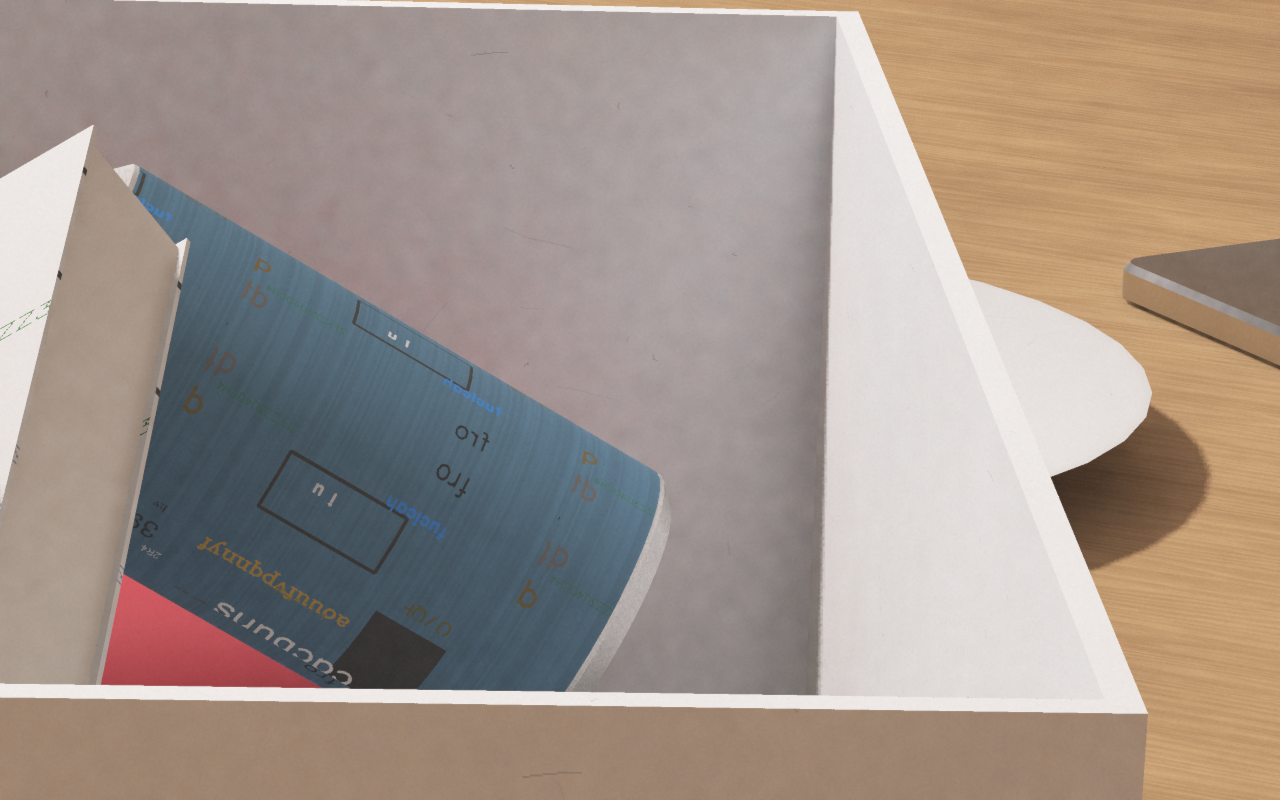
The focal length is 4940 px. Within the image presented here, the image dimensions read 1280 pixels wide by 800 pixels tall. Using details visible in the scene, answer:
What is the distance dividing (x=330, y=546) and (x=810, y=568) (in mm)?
174

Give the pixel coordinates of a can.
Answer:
[374,488]

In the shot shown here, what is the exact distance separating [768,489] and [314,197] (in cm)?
11.3

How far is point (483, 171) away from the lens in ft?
3.293

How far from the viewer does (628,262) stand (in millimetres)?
1011

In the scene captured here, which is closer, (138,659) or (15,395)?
(15,395)

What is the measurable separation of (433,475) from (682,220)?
13.9cm

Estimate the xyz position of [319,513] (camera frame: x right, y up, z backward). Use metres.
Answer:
(-0.057, -0.020, -0.883)

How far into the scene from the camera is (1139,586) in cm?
118.8

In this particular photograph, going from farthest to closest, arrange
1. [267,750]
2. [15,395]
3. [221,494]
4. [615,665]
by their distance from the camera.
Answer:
[615,665] → [221,494] → [15,395] → [267,750]

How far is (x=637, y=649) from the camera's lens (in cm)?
103.6

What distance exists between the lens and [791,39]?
39.32 inches

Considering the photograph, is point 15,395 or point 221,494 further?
point 221,494

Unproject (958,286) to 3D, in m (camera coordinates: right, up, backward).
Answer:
(0.052, 0.019, -0.808)

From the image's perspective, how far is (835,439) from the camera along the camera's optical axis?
98.5 cm

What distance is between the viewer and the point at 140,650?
3.124ft

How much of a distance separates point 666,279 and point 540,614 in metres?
0.139

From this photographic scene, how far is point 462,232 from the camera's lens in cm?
100.7
